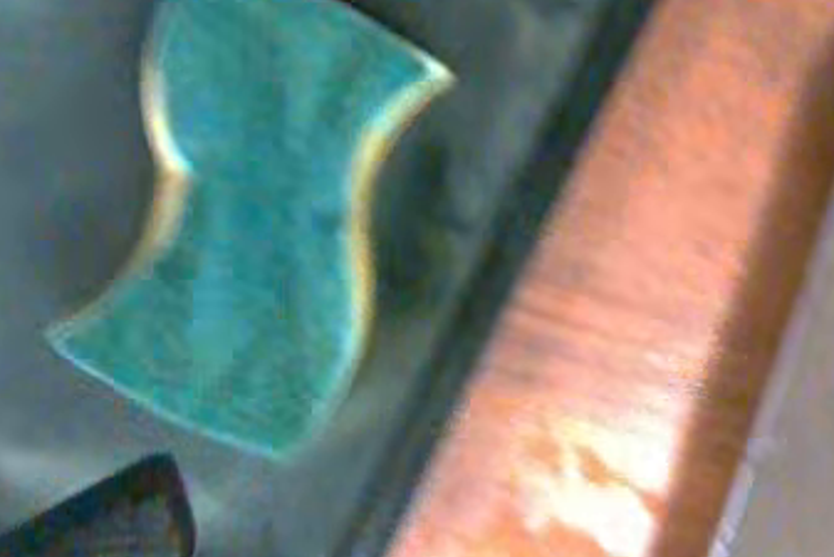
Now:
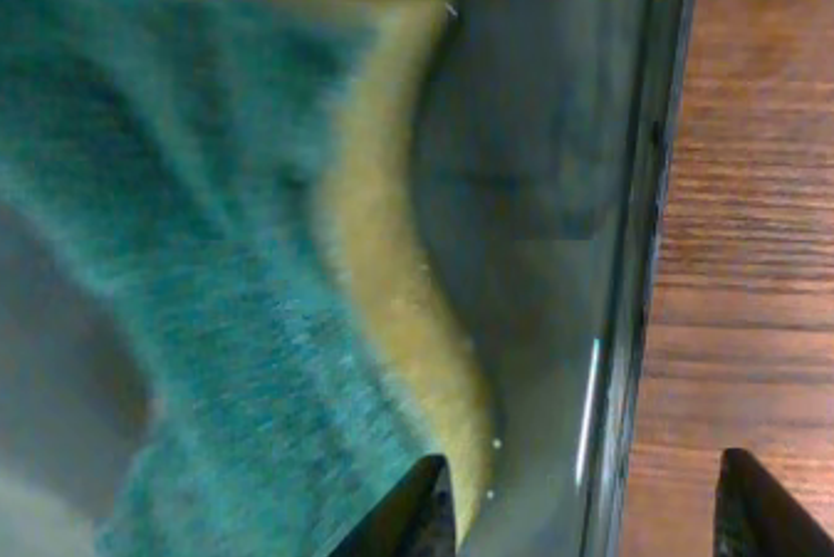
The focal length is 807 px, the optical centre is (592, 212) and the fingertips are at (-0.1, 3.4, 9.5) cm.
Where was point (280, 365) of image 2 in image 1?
[283, 239]
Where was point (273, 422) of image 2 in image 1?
[262, 274]
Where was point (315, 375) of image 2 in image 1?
[300, 253]
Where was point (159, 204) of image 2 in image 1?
[264, 116]
